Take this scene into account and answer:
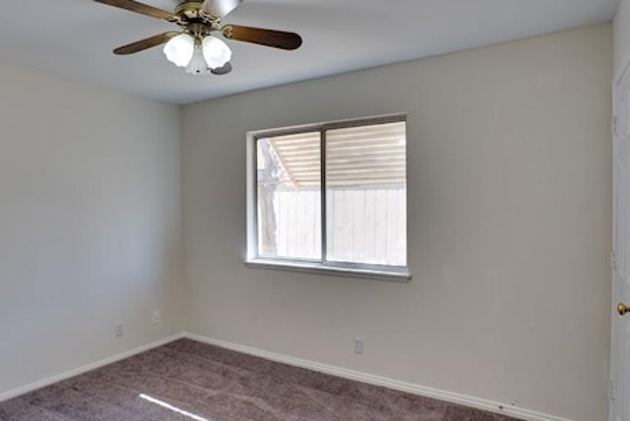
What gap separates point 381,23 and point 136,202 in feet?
8.73

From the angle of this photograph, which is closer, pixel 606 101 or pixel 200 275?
pixel 606 101

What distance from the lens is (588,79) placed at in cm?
245

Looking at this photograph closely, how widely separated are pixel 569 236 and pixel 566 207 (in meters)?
0.17

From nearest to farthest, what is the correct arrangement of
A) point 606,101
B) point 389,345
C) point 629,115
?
1. point 629,115
2. point 606,101
3. point 389,345

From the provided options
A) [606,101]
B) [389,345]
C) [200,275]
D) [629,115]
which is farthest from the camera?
[200,275]

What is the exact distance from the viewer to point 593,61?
7.99ft

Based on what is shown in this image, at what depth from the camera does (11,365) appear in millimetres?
2878

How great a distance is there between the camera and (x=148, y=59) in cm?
283

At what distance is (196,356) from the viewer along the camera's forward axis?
3679 millimetres

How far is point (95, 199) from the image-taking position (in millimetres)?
3439

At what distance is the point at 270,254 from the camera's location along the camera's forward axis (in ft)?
12.5

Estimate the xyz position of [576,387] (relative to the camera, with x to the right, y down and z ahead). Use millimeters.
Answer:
(1541, 1049, 2518)

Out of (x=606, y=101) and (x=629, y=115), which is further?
(x=606, y=101)

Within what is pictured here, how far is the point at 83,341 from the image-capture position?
11.0 ft

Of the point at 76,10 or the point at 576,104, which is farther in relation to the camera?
the point at 576,104

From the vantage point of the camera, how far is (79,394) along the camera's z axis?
9.58 ft

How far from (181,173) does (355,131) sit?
6.31 ft

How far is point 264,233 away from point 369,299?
1203mm

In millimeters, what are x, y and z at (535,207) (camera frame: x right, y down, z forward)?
(1346, -15, 2604)

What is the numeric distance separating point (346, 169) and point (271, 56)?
1059 mm

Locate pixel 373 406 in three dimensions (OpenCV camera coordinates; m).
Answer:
(0.39, 1.32, 2.80)

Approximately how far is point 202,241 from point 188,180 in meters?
0.64
